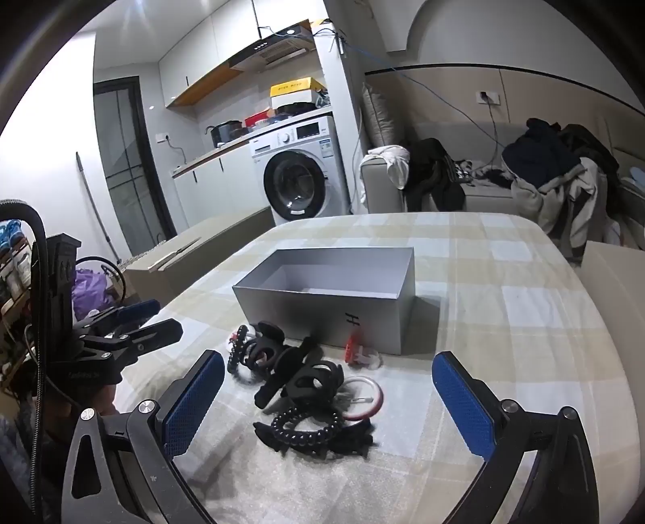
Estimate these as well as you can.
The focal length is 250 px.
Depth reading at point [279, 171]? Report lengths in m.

1.477

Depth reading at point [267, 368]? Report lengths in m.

0.210

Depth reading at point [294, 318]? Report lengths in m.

0.248

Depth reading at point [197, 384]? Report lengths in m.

0.076

